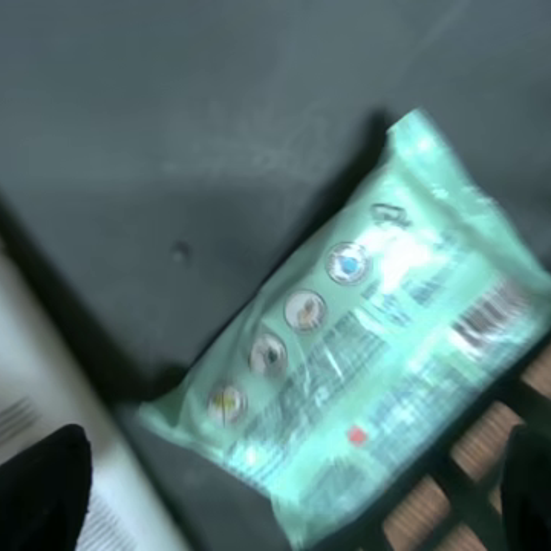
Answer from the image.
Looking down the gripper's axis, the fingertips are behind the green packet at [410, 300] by 6.7 cm.
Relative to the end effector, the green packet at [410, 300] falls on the right.
